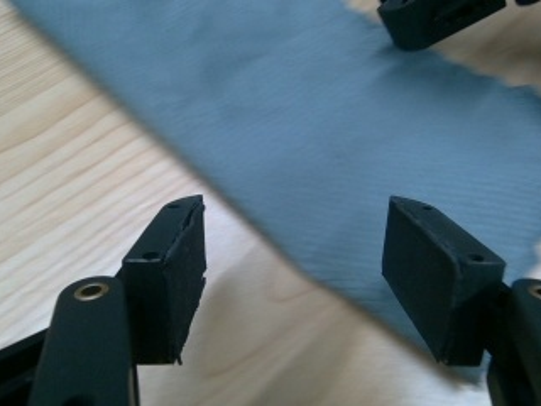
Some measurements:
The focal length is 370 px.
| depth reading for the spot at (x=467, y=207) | 133 millimetres |
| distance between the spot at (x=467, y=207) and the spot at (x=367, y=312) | 55 millimetres |
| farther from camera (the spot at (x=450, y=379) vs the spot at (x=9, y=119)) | The spot at (x=9, y=119) |
